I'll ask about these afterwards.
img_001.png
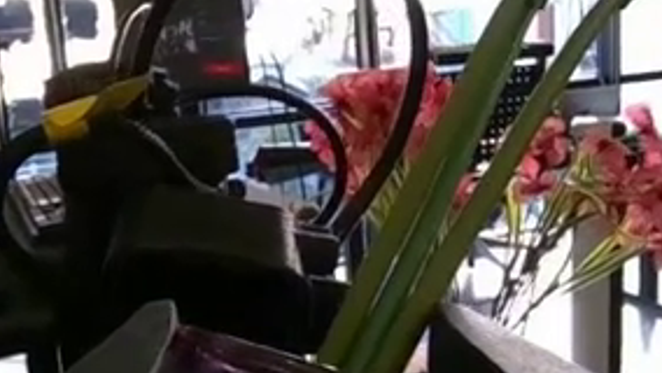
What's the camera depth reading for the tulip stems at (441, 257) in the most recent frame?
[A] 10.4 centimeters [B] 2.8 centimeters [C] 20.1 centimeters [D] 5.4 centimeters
[A] 10.4 centimeters
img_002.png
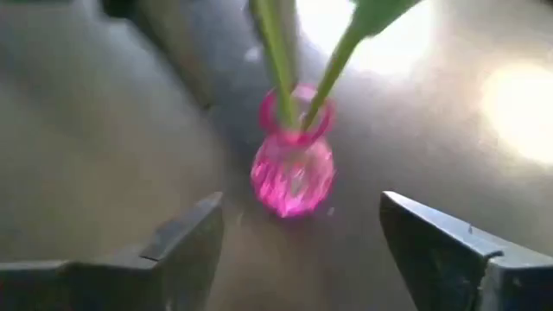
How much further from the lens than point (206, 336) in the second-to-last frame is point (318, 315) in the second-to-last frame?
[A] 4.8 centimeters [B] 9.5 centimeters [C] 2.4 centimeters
[B] 9.5 centimeters
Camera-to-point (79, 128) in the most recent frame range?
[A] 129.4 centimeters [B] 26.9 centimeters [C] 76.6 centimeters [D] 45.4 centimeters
[B] 26.9 centimeters
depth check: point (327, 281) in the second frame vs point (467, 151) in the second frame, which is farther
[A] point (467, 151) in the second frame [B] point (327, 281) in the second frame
[A] point (467, 151) in the second frame
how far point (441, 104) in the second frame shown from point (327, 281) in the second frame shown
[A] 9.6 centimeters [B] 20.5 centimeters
[B] 20.5 centimeters
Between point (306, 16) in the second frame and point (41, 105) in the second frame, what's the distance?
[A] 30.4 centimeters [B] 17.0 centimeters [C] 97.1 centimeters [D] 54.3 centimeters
[A] 30.4 centimeters
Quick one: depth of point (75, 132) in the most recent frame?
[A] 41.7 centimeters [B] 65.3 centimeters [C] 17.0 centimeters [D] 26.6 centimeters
[D] 26.6 centimeters
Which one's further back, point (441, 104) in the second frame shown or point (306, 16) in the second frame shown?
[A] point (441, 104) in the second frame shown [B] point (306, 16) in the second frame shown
[B] point (306, 16) in the second frame shown
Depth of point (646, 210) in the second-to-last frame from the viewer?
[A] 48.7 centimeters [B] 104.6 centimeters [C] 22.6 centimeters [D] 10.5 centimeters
[A] 48.7 centimeters
